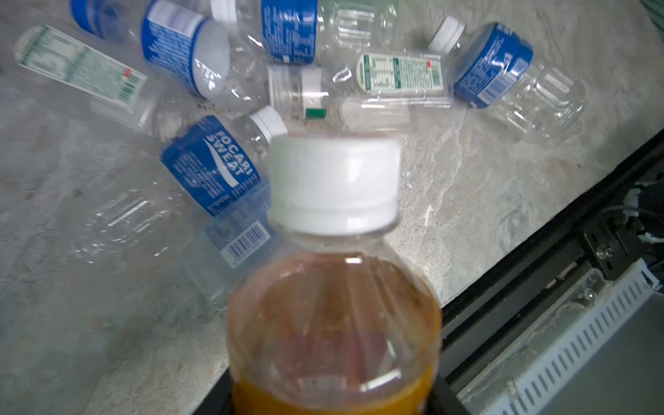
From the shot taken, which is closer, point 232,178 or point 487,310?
point 232,178

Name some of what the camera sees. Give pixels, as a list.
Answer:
- clear bottle (334,287)

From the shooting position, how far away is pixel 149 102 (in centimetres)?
16.5

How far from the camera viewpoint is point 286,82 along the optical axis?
196 mm

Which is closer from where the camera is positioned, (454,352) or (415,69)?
(415,69)

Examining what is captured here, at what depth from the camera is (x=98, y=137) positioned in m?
0.21

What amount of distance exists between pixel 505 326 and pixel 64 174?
44.9cm

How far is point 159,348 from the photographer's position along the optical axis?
19.7 centimetres

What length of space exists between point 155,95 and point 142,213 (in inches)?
3.85

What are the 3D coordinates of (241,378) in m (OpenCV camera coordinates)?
(-0.023, 0.042, 0.063)

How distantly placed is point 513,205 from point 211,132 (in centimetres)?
32.5

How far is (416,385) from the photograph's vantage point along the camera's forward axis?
6.3cm

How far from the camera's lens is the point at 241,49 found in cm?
18.8

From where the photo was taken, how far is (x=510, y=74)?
227 mm

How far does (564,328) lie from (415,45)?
1.147ft

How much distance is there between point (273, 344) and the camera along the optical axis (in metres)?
0.06

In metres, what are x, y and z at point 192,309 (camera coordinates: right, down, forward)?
(-0.119, 0.078, 0.205)

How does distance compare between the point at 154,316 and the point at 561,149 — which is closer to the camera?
the point at 154,316
